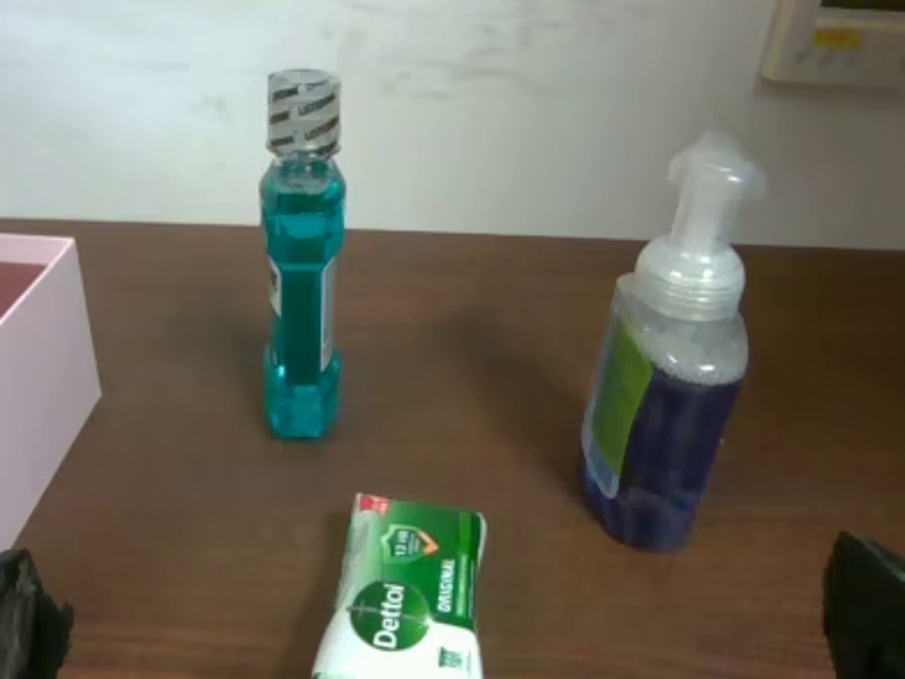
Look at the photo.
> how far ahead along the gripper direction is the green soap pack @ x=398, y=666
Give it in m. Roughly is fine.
about 0.10 m
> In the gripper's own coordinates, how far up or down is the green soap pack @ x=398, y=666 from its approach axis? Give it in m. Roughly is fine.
0.13 m down
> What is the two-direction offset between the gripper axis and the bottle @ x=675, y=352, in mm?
106 mm to the right / 64 mm down
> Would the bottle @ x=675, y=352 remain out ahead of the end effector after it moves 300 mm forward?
no
